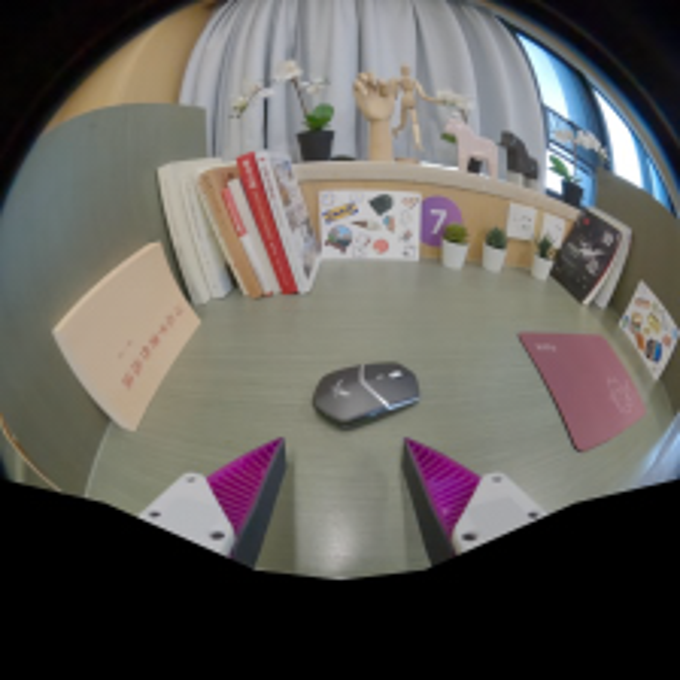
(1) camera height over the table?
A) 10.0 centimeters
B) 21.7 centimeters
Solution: B)
